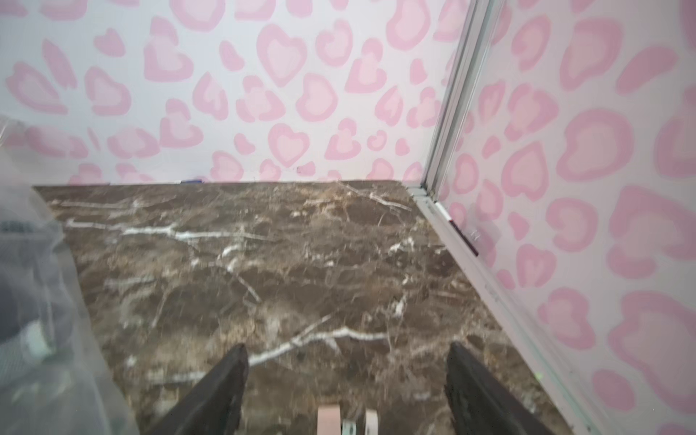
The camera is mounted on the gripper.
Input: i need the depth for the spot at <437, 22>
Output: 15.0 inches
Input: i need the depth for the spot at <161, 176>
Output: 17.3 inches
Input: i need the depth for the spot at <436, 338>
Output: 9.5 inches
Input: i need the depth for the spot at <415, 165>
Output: 20.3 inches
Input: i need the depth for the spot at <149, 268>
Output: 10.9 inches
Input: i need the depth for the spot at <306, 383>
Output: 7.9 inches
